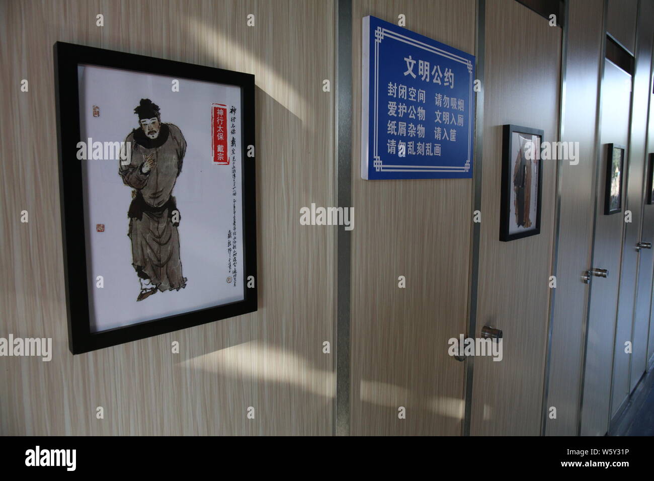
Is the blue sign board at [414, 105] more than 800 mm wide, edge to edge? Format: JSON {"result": false}
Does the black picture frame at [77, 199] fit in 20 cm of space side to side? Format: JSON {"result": false}
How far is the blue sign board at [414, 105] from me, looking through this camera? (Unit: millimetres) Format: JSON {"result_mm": 1156}
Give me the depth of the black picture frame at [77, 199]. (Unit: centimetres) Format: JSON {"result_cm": 70}
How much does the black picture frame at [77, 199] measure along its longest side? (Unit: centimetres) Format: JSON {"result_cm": 38}
